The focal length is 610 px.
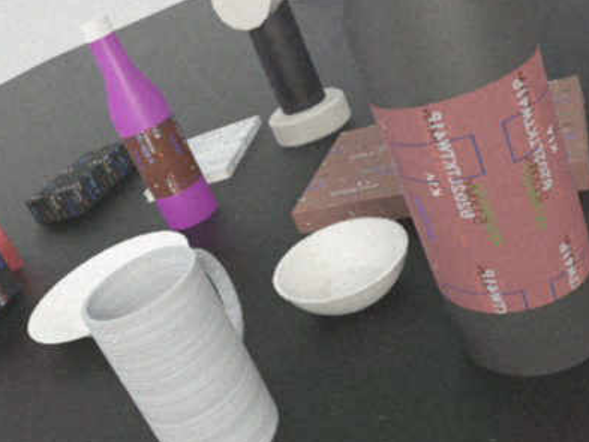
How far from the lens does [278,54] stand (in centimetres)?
69.3

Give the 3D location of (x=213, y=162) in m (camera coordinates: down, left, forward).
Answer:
(-0.074, 0.103, 0.768)

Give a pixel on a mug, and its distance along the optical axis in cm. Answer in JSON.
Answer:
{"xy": [185, 358], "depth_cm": 30.0}

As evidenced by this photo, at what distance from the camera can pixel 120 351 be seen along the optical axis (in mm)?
295

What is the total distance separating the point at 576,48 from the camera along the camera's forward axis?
65.6cm

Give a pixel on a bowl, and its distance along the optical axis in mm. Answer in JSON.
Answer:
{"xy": [343, 265], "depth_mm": 454}

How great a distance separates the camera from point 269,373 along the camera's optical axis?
1.283ft

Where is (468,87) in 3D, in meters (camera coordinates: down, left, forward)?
(-0.053, -0.069, 0.247)

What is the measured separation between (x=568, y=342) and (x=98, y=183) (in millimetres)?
718

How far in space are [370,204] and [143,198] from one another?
1.315ft

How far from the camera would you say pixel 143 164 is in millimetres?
619

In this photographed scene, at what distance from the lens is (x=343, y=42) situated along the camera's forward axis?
1.130m

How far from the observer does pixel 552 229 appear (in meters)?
0.280

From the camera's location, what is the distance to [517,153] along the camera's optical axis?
0.261 metres
